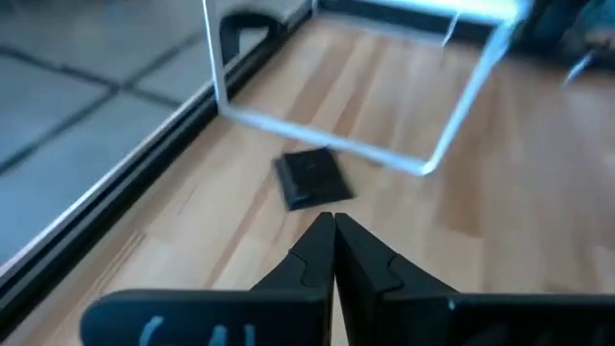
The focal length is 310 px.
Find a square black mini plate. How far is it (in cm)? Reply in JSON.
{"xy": [312, 183], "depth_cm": 27.1}
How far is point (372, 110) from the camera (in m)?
0.36
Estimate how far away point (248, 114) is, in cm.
33.8
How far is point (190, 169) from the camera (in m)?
0.28
